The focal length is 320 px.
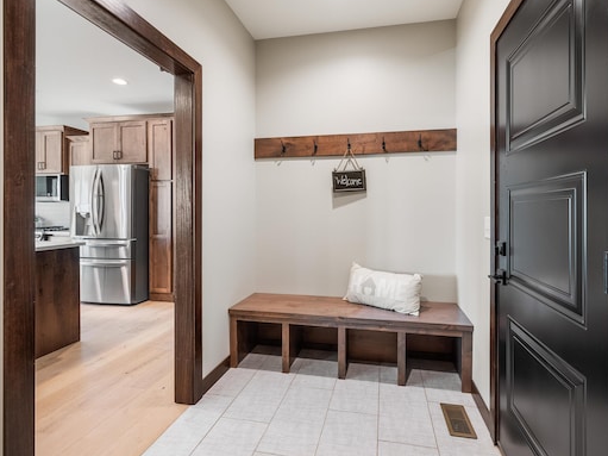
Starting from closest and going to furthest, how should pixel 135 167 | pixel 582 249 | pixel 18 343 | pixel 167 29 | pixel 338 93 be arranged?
pixel 582 249
pixel 18 343
pixel 167 29
pixel 338 93
pixel 135 167

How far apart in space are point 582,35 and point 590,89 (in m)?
0.19

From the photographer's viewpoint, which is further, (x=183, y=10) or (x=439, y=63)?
(x=439, y=63)

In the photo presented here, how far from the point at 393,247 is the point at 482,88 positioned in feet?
4.58

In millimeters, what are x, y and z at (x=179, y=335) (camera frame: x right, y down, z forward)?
(-786, 683, 2142)

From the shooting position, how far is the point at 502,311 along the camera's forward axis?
1550mm

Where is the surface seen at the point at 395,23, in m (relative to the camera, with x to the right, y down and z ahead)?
(0.79, -1.75, 2.69)

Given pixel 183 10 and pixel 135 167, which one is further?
pixel 135 167

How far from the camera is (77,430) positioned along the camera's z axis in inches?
76.0

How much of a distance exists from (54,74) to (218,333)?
3646mm

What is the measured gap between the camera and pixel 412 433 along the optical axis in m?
1.76

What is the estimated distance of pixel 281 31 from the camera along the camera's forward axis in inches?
114

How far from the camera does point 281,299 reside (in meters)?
2.84

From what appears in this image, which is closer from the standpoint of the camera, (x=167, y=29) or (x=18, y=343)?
(x=18, y=343)

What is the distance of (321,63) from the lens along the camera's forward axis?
2899mm

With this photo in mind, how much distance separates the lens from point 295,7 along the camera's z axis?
254cm

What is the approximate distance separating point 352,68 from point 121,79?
288cm

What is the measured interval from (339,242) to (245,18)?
2.05 meters

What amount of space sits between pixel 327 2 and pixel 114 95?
137 inches

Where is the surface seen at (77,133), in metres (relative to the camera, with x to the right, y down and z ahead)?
(-3.63, -1.53, 5.53)

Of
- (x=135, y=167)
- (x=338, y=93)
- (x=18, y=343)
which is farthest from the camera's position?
(x=135, y=167)

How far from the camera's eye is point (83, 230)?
4592mm

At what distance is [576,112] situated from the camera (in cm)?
93
